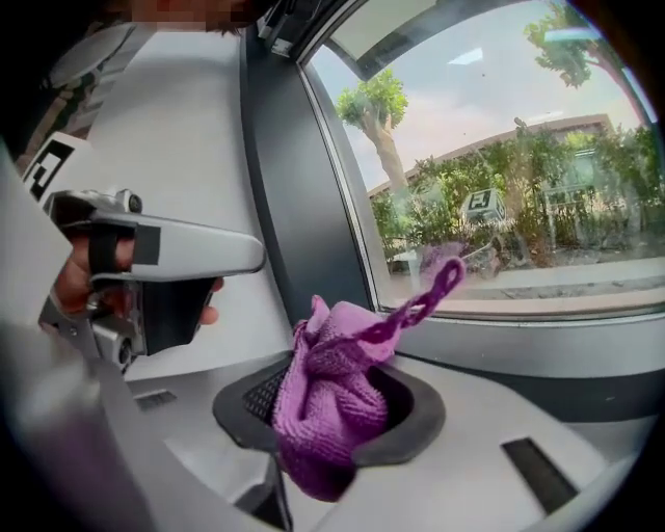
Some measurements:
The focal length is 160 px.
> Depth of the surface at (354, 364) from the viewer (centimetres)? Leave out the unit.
7.9
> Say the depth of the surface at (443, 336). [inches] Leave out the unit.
5.3
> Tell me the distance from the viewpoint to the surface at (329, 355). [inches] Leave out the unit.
3.1
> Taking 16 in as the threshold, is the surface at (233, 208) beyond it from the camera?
Nope.
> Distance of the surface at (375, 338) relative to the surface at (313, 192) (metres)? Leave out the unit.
0.176
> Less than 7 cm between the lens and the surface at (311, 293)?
Nope.
